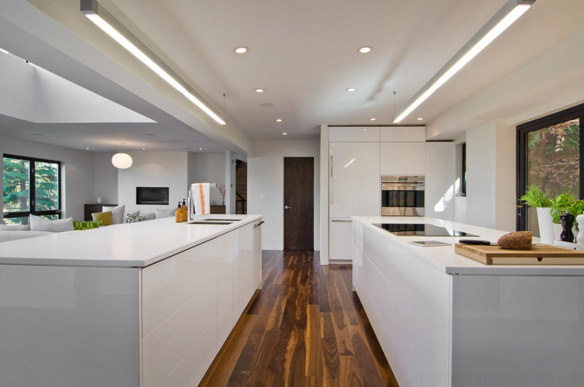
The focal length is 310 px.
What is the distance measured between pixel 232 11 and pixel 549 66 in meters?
2.51

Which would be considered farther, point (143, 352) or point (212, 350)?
point (212, 350)

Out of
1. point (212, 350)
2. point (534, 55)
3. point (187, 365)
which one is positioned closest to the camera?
point (187, 365)

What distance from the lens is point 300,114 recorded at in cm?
452

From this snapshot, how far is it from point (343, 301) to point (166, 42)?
304 cm

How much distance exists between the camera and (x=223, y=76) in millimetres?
3100

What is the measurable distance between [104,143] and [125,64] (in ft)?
18.9

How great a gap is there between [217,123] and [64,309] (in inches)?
134

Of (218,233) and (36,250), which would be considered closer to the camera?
(36,250)

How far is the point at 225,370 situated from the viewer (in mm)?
2049

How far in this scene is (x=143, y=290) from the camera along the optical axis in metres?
1.22

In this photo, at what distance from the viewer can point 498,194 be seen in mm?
3828

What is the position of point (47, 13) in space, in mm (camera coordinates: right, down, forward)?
(-1247, -919, 1567)

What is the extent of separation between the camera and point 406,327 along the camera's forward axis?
162 centimetres

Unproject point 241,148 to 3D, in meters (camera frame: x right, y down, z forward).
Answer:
(-0.93, -0.84, 5.68)

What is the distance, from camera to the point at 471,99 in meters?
3.71

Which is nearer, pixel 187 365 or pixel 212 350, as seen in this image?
pixel 187 365

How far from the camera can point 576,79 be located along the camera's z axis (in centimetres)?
243

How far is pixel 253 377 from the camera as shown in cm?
197

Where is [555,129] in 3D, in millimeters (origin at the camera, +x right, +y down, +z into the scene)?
(2793, -679, 3262)

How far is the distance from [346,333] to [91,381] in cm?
192

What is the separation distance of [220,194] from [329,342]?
7.24 metres

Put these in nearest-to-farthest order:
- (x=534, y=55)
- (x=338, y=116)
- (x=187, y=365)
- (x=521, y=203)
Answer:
(x=187, y=365)
(x=534, y=55)
(x=521, y=203)
(x=338, y=116)
